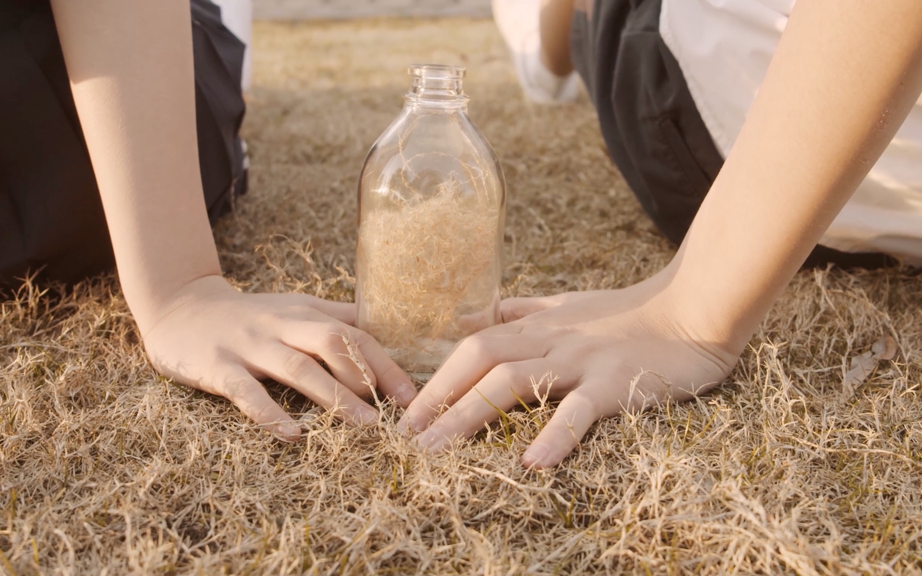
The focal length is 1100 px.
How wide do my fingers need to spread to hold the clear glass bottle at x=428, y=228 (metres)? Tell me briefly.
Answer:
Maybe 0.079 meters.
What's the range from the camera to the clear glass bottle at x=428, y=228 (metres)? Tell me briefly.
Answer:
Around 0.584 meters.
how long is the thing, the clear glass bottle at x=428, y=228
(Unit: metres) Tell me briefly.
Answer:
Probably 0.170 meters.
